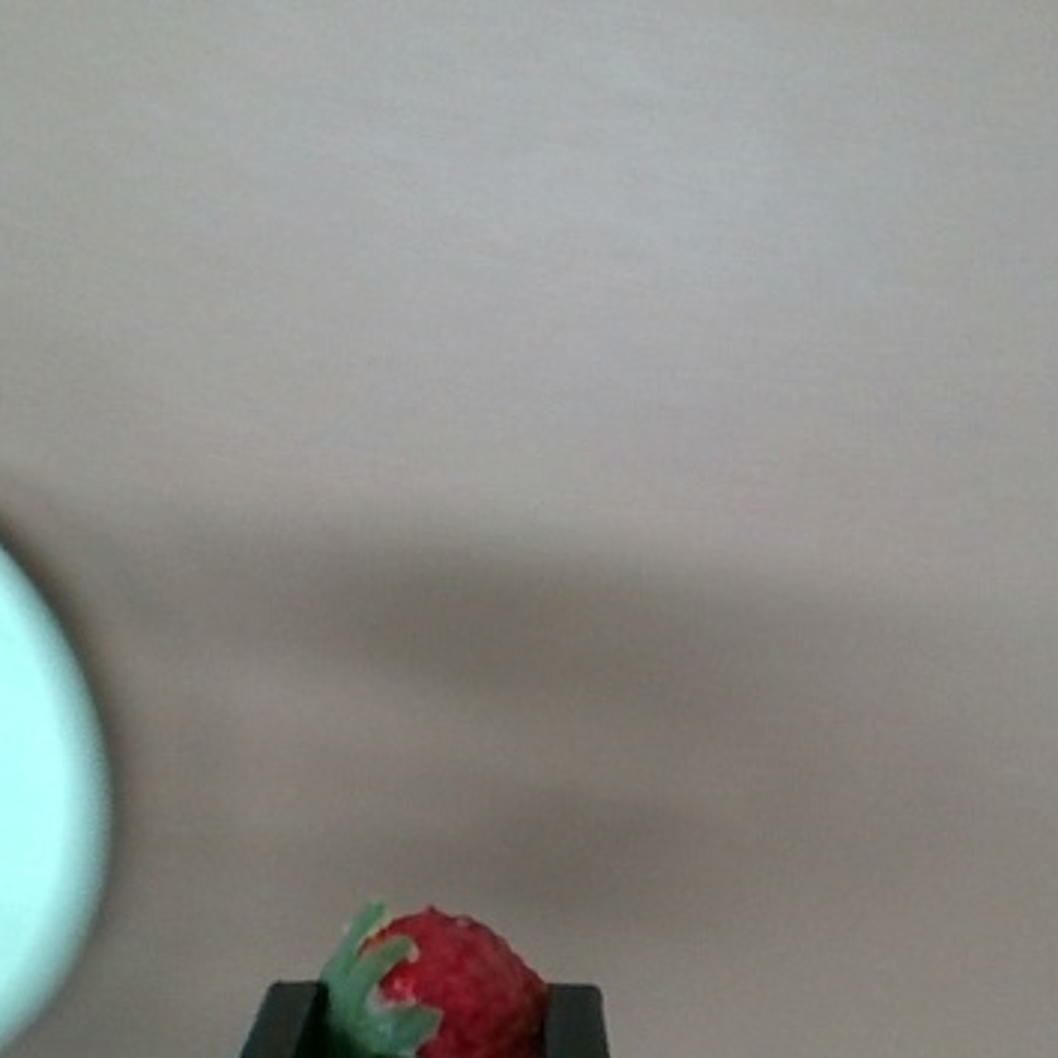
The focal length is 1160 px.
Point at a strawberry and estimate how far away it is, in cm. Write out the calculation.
Position in the image: (437, 1011)
Edge pixels: (329, 1033), (541, 1023)
Size in the image = sqrt((541 - 329)^2 + (1033 - 1023)^2) = 212 px
True size: about 2.8 cm
Depth = focal length * true size / size in the image = 1160 * 2.8 / 212 = 15.3 cm
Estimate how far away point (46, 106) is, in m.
0.288
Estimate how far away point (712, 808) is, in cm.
31.9
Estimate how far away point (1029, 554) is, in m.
0.302
